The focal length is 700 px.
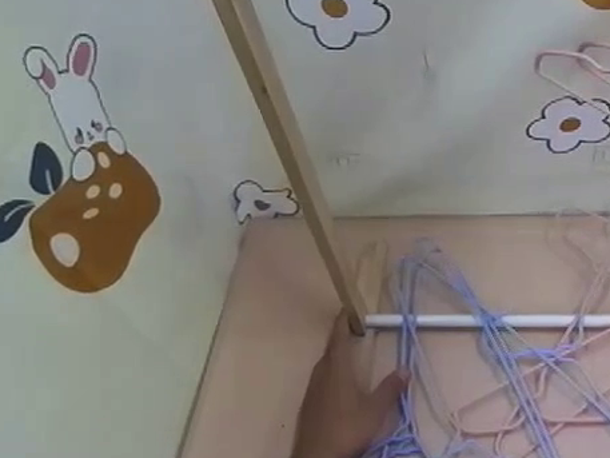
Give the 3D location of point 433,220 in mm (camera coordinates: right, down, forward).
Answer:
(151, -10, 828)

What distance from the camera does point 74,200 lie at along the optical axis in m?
0.578

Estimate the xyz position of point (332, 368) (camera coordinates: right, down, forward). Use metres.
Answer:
(0.027, 0.139, 0.706)

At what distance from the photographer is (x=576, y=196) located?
2.478ft

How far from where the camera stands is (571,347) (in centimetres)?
67.4

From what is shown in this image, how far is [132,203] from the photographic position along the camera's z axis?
2.119ft

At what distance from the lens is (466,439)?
0.663 meters

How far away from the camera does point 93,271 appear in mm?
622

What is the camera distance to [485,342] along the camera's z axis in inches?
28.05

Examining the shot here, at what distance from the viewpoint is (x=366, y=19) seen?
595 mm

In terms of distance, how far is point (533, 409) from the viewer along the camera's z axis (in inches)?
25.66
